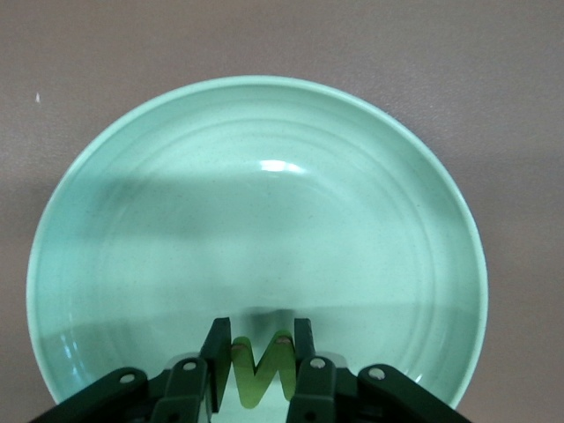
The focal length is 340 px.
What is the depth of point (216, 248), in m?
0.164
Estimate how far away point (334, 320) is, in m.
0.168
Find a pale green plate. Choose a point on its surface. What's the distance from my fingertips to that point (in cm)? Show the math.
Where the fingertips would meet: pixel (261, 337), depth ≈ 16.4 cm
Pale green plate: pixel (263, 202), depth ≈ 16.1 cm
Ahead = object depth − fingertip depth = 16.1 − 16.4 = -0.3 cm
Right of the fingertips ≈ 0.1 cm
Down from the fingertips ≈ -6.5 cm
Total distance = √(ahead² + right² + down²) = √((-0.3)² + 0.1² + (-6.5)²) = 6.5 cm
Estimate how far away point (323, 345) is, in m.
0.169
